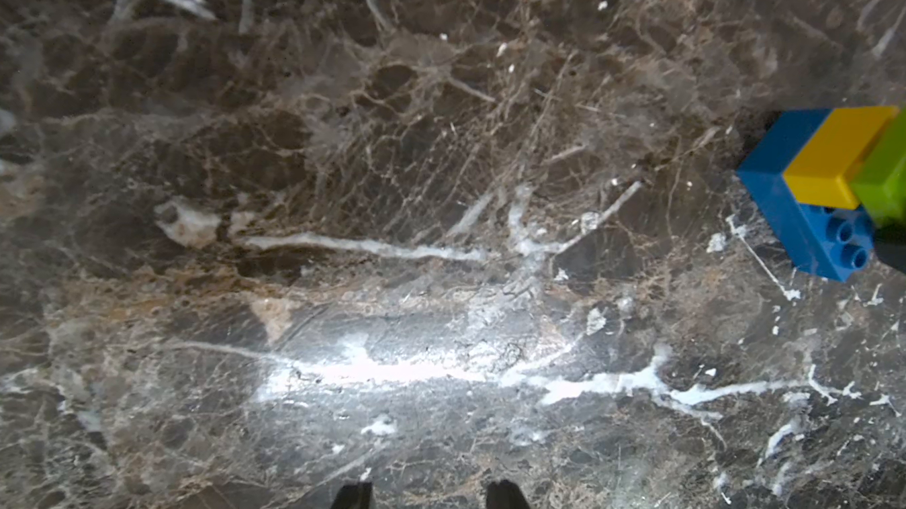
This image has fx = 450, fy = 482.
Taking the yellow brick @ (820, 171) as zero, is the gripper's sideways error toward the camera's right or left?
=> left
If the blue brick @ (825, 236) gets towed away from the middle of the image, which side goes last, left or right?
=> left
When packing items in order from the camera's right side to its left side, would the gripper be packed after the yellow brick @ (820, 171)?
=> yes
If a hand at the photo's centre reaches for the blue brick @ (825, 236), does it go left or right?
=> right
